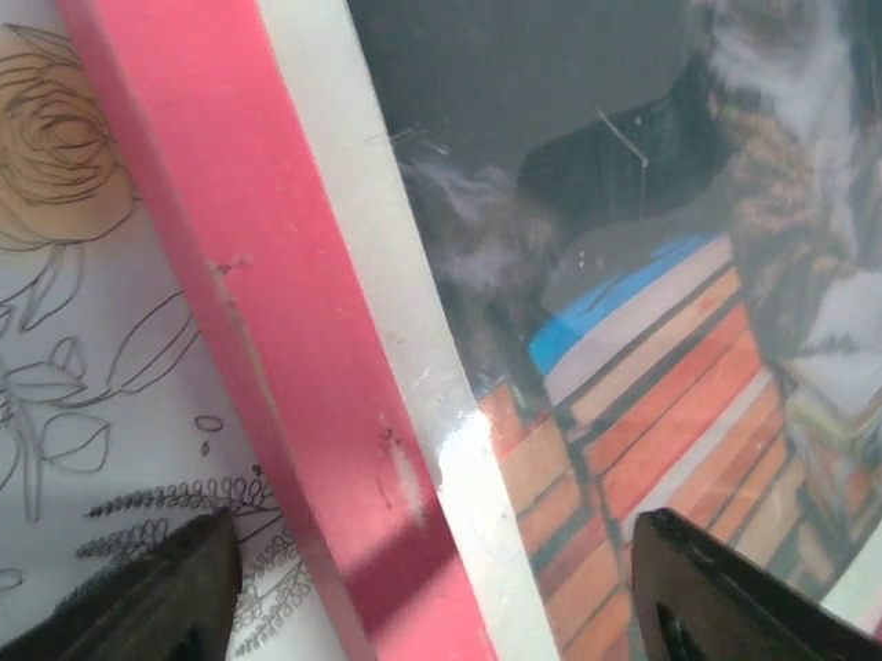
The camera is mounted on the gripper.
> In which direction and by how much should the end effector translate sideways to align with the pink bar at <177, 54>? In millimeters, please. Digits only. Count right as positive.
-33
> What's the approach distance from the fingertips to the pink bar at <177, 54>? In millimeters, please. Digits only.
11
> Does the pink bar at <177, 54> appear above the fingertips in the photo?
yes
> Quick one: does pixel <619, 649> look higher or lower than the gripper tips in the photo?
lower
